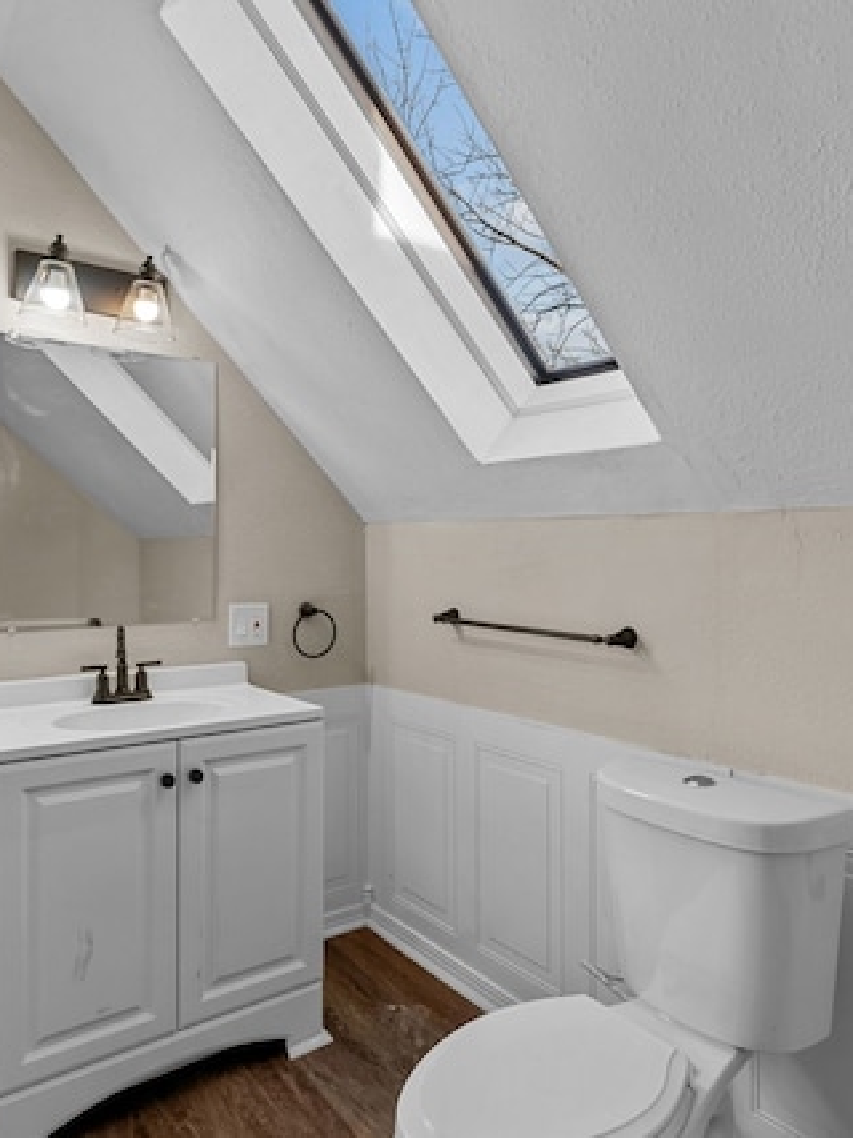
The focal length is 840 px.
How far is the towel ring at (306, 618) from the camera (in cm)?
256.1
